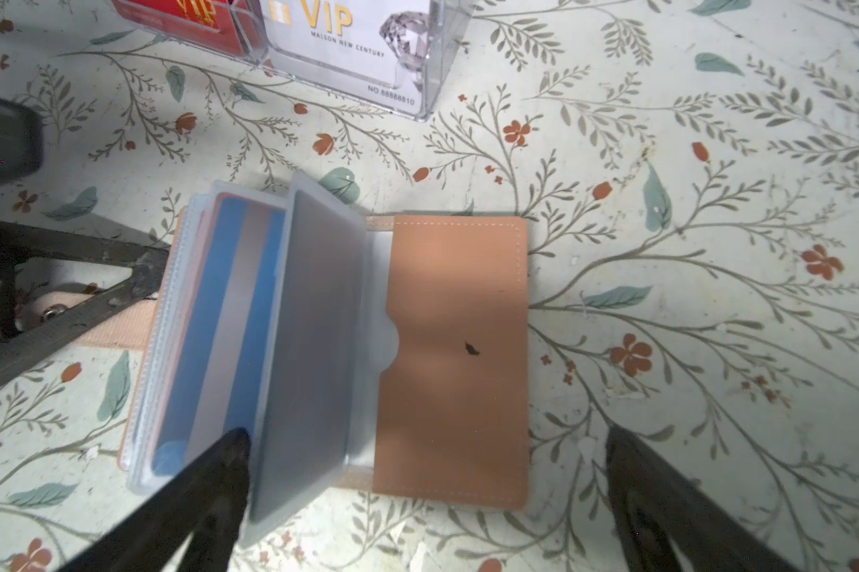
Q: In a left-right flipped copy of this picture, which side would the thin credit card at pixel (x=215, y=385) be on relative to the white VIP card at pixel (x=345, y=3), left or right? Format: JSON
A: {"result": "right"}
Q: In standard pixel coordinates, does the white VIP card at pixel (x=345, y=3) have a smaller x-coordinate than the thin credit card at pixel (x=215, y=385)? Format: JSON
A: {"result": "no"}
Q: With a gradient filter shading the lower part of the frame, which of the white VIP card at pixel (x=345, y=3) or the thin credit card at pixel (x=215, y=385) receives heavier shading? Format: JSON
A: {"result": "the thin credit card"}
